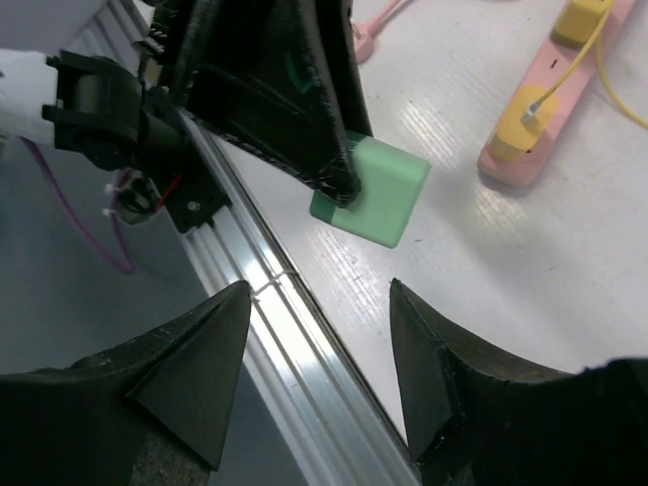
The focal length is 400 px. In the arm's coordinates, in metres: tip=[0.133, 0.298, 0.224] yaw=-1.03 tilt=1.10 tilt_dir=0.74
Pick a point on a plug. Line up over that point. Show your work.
Plug: at (374, 193)
Spot straight below the gripper: (422, 304)
Error right in the image ~ 0.015 m, after correcting for the viewing angle (in raw pixels, the point is left of the landing spot)
Error up in the image ~ 0.042 m
Image right, in the arm's axes = (cos(yaw), sin(yaw)) = (cos(-1.03), sin(-1.03)) = (0.515, -0.857)
Image up, in the arm's axes = (-sin(yaw), cos(yaw)) = (0.857, 0.515)
Move = error right * image right + error up * image up = 0.015 * (0.515, -0.857) + 0.042 * (0.857, 0.515) = (0.044, 0.009) m
Target = tip + move = (0.133, 0.298) + (0.044, 0.009) = (0.177, 0.307) m
Distance to move = sqrt(0.044**2 + 0.009**2) = 0.045 m
Lined up already (within 0.02 m)? 0.045 >= 0.02, so no
